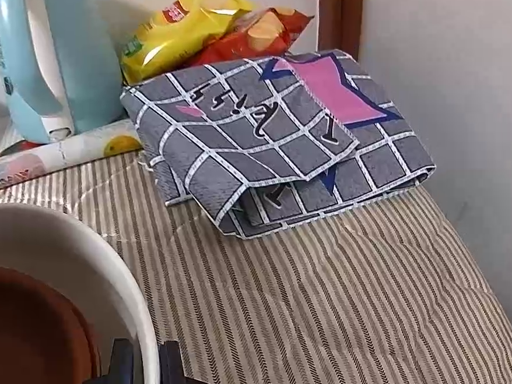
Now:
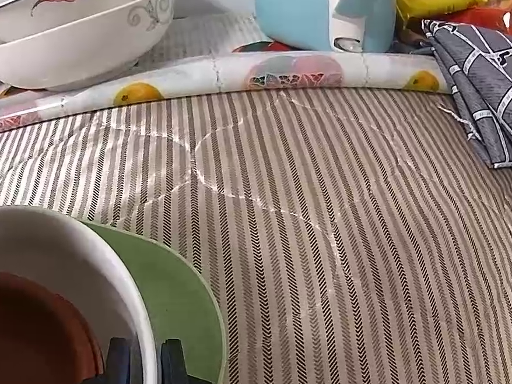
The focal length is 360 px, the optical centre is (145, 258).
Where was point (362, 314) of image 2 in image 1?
hidden
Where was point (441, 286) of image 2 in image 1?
hidden
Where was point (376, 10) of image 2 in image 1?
[78, 97]
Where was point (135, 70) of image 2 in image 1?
out of view
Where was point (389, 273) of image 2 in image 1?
hidden
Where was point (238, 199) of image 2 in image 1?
out of view
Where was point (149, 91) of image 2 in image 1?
out of view
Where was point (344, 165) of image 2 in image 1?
hidden
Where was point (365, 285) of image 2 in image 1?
hidden
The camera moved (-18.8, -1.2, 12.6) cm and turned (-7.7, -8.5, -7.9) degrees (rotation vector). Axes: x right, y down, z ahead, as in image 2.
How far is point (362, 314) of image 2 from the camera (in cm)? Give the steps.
Same point in image 1: hidden, so can't triangulate
Estimated depth ≈ 15.2 cm
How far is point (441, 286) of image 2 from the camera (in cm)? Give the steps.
Same point in image 1: hidden, so can't triangulate
Estimated depth ≈ 14.6 cm
